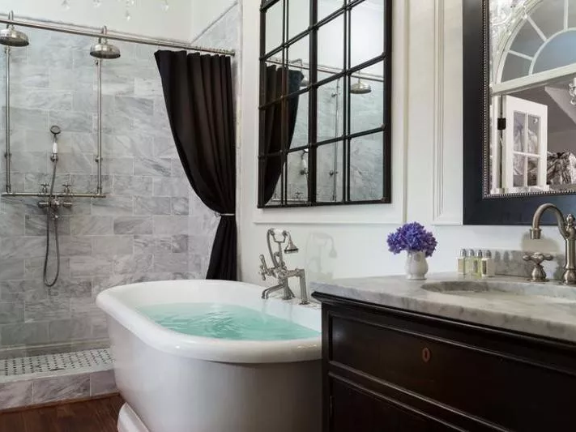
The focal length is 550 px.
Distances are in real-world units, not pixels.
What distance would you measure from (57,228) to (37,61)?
4.18 ft

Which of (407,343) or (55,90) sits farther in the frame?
(55,90)

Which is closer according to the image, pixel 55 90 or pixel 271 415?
pixel 271 415

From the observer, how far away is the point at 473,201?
1.93m

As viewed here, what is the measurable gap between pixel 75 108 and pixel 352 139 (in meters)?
2.56

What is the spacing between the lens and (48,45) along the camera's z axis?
4.15 meters

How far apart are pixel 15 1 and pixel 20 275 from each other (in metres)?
2.08

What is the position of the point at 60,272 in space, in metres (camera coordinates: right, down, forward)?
(-1.75, 0.44, 4.20)

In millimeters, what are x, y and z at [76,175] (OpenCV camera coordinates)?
(-1644, -315, 4247)

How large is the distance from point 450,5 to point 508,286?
1094 mm

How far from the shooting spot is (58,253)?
13.8 feet

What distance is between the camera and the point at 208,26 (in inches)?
172

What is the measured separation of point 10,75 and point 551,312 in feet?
13.4

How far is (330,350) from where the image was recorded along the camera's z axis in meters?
1.59

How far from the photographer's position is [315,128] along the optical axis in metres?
2.98

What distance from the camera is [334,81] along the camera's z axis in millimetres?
2822

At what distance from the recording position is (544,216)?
1712 millimetres

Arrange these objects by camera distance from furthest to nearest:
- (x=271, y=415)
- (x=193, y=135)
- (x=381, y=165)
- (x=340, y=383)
(x=193, y=135)
(x=381, y=165)
(x=271, y=415)
(x=340, y=383)

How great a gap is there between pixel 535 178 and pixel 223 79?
2.51m

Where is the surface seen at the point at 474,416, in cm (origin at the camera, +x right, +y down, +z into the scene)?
(39, 42, 114)

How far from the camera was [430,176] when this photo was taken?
216cm

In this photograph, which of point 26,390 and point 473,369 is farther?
point 26,390

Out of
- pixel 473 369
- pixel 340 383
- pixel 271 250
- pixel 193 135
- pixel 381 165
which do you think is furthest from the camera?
pixel 193 135
